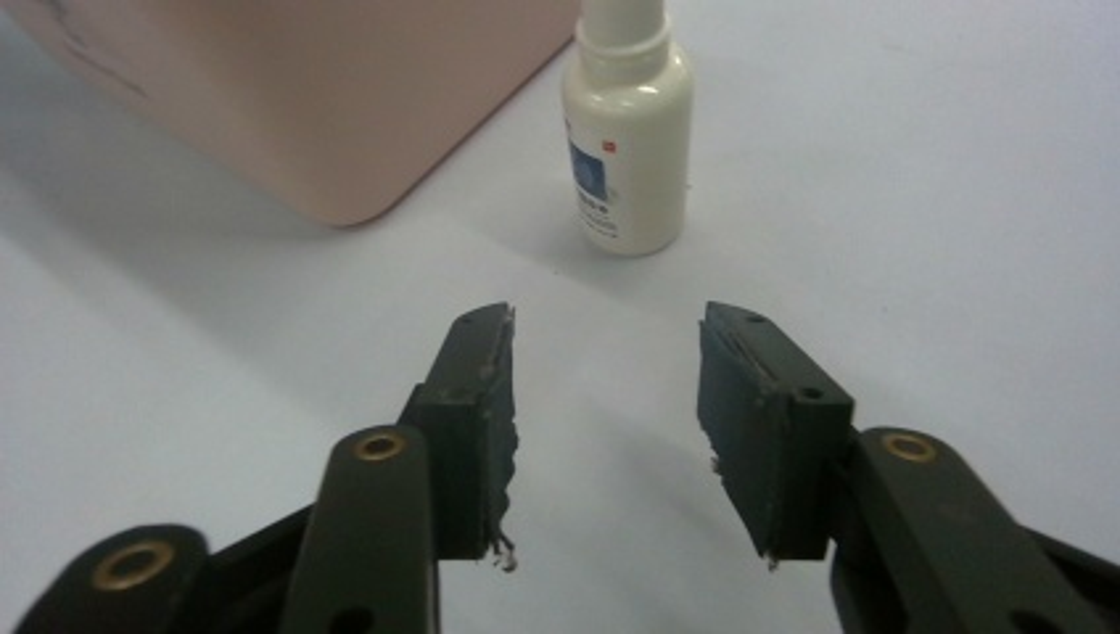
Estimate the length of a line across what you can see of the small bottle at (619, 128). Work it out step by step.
Physical size ≈ 2.9 cm
Edge pixels: (566, 128), (690, 128)
Apparent size = 690 − 566 = 124 px
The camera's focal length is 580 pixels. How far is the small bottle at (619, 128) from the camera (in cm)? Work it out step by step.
Depth = focal length × physical size ÷ apparent size = 580 × 2.9 ÷ 124 = 13.6 cm
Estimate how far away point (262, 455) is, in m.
0.15
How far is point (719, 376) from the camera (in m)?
0.09
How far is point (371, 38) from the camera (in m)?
0.15
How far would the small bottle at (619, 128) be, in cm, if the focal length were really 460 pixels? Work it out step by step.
Depth = focal length × physical size ÷ apparent size = 460 × 2.9 ÷ 124 = 10.8 cm
